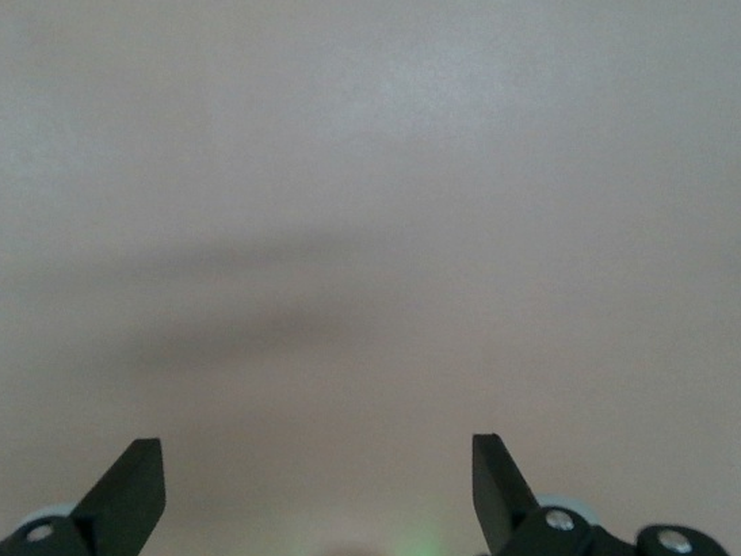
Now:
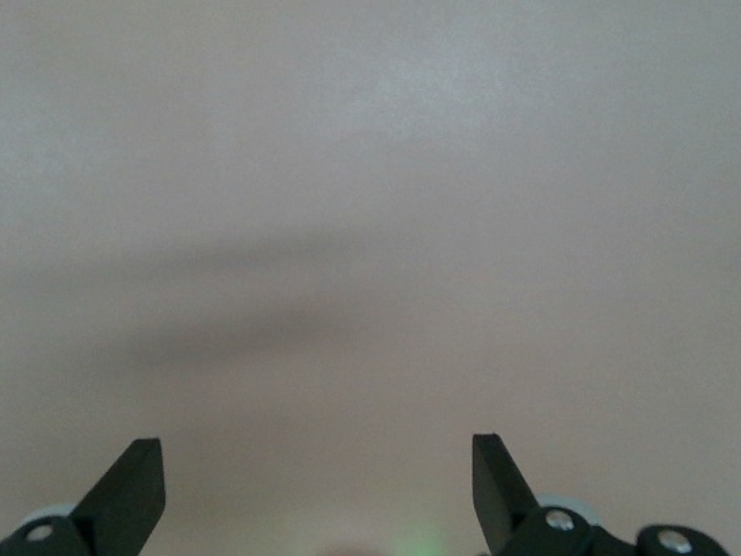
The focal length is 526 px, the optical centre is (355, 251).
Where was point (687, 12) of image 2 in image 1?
[686, 14]
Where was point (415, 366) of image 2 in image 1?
[415, 367]
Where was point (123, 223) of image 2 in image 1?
[124, 223]
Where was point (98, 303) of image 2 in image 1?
[98, 303]
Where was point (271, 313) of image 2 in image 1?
[271, 314]
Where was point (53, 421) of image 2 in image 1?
[53, 421]
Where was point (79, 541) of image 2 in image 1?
on the gripper
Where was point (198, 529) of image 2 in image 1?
[198, 530]
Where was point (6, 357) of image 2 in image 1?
[6, 357]
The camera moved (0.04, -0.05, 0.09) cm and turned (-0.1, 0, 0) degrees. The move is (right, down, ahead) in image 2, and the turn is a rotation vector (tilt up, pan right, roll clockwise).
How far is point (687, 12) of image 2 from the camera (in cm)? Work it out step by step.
In image 1: (686, 14)
Lens distortion: small
Corrected for the turn = (686, 14) rotated by (0.1, 0, 0) degrees = (686, 13)
Disparity in x = 686 - 687 = -1 px, too small to triangulate
Depth ~ 57.0 cm
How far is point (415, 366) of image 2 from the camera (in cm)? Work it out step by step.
In image 1: (415, 367)
Lens distortion: small
Corrected for the turn = (415, 367) rotated by (0.1, 0, 0) degrees = (415, 366)
Disparity in x = 415 - 415 = 0 px, too small to triangulate
Depth ~ 64.7 cm
